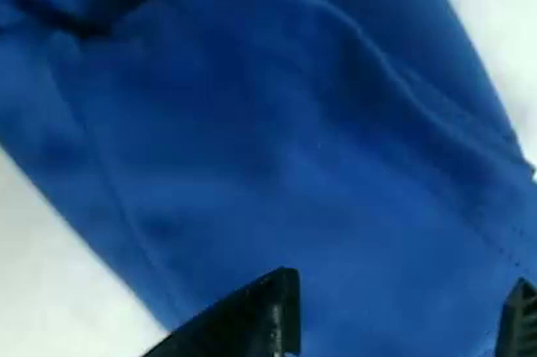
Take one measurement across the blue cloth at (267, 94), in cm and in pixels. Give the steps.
Real span ≈ 9.3 cm
Edge pixels: (91, 247), (365, 10)
Span in pixels = sqrt((365 - 91)^2 + (247 - 10)^2) = 362 px
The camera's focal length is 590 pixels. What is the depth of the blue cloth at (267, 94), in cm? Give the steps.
Distance from the camera = focal length * real span / span in pixels = 590 * 9.3 / 362 = 15.2 cm
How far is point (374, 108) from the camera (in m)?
0.15
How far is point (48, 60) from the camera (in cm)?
14.0
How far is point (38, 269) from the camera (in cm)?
15.6
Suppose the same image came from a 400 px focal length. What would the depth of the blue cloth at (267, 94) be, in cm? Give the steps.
Distance from the camera = focal length * real span / span in pixels = 400 * 9.3 / 362 = 10.3 cm
